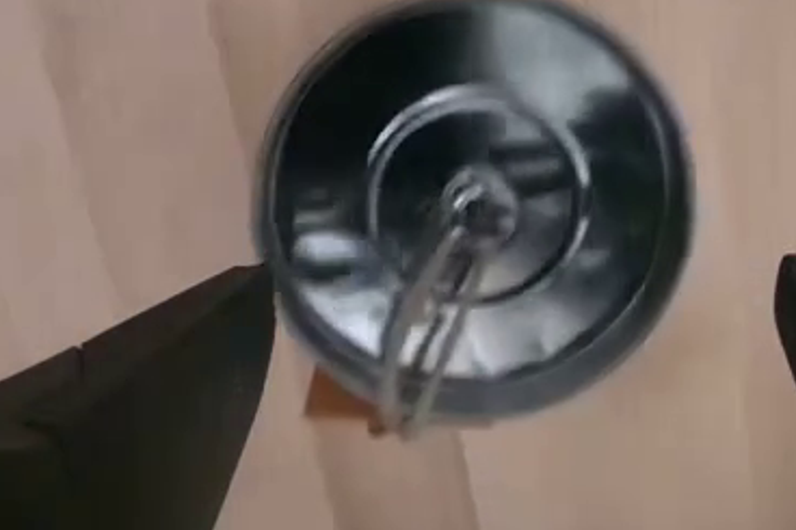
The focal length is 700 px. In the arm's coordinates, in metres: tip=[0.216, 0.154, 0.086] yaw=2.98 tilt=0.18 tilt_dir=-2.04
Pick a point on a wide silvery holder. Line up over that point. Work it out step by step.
Wide silvery holder: at (474, 208)
Going straight down, the gripper lands at: (519, 250)
Error right in the picture ≈ -0.008 m
Error up in the picture ≈ 0.009 m
Picture right, in the arm's axes = (cos(yaw), sin(yaw)) = (cos(2.98), sin(2.98)) = (-0.987, 0.161)
Picture up, in the arm's axes = (-sin(yaw), cos(yaw)) = (-0.161, -0.987)
Move = error right · picture right + error up · picture up = -0.008 · (-0.987, 0.161) + 0.009 · (-0.161, -0.987) = (0.006, -0.010) m
Goal = tip + move = (0.216, 0.154) + (0.006, -0.010) = (0.222, 0.144) m
Length of the move = √(0.006² + (-0.010)²) = 0.012 m
Lined up before the move (within 0.02 m)? 0.012 < 0.02, so yes
